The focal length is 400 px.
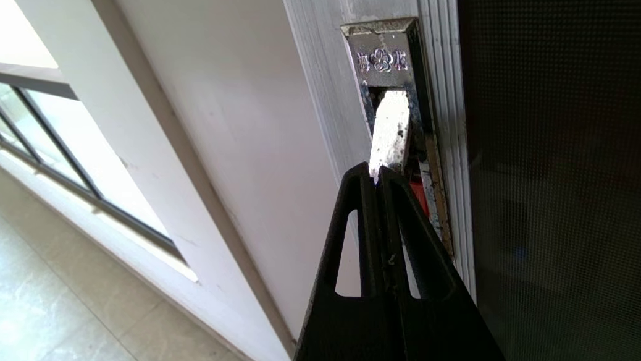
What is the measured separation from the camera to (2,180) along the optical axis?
4084 mm

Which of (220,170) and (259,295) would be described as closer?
(220,170)

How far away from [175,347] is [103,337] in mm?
454

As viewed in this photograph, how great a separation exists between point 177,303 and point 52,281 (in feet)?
3.545

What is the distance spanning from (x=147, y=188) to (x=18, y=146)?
8.877 ft

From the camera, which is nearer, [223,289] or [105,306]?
[223,289]

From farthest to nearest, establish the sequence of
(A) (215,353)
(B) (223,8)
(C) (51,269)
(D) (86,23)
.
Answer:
(C) (51,269), (A) (215,353), (D) (86,23), (B) (223,8)

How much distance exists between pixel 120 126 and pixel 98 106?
83 millimetres

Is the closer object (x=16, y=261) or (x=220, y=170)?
(x=220, y=170)

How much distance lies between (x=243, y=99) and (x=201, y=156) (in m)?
0.282

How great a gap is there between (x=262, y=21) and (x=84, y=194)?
222.1cm

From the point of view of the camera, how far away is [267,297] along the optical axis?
1.099 m

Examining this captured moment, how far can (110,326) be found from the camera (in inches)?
83.60

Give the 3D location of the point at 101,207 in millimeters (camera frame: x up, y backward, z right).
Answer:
(-143, -2159, -1143)

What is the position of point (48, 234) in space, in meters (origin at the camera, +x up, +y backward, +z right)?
(-0.398, -3.029, -1.988)

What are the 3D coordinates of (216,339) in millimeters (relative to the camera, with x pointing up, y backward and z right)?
(-737, -1867, -478)

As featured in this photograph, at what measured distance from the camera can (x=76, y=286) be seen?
2459 millimetres

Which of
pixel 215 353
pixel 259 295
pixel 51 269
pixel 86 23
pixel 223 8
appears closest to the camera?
pixel 223 8

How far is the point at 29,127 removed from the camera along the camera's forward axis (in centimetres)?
237.4

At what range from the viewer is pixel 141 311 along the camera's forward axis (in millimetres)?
2155

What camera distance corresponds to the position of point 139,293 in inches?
89.39

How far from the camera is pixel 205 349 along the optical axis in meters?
1.845

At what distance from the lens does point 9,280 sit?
8.850 ft
